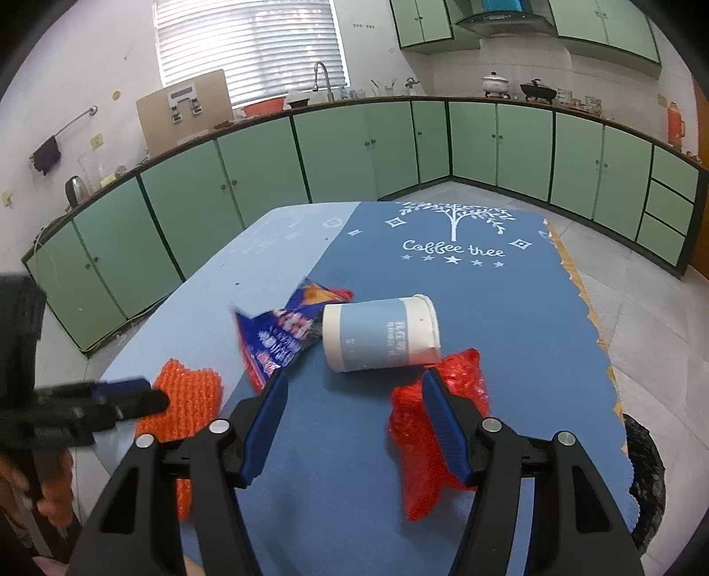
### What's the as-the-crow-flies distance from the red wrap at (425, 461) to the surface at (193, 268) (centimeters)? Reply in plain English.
distance from the red wrap at (425, 461) to the surface at (193, 268) is roughly 153.8 centimeters

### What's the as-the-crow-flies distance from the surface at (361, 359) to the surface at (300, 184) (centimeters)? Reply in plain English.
distance from the surface at (361, 359) to the surface at (300, 184) is roughly 150.7 centimeters

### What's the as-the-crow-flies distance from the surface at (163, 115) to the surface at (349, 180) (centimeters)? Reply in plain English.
distance from the surface at (163, 115) to the surface at (349, 180) is roughly 124.8 centimeters

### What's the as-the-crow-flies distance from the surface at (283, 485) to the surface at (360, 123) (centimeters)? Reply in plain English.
distance from the surface at (283, 485) to the surface at (360, 123) is roughly 180.4 centimeters

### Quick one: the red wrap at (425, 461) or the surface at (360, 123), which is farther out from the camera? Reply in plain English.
Checking the surface at (360, 123) against the red wrap at (425, 461), the farther from the camera turns out to be the surface at (360, 123).

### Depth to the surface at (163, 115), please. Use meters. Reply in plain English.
The distance between the lens and the surface at (163, 115) is 0.940 meters.

